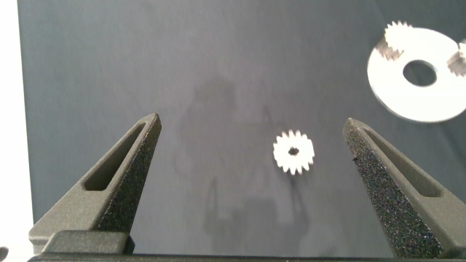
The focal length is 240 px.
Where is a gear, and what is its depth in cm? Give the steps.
Location: (293, 148)
Edge pixels: (274, 152), (314, 152)
Span in the image = 314 - 274 = 40 px
Actual span: about 5.0 cm
Distance from the camera = focal length * actual span / span in the image = 240 * 5.0 / 40 = 30.0 cm
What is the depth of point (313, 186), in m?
0.314
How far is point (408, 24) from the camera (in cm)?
36.6
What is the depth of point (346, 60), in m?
0.358
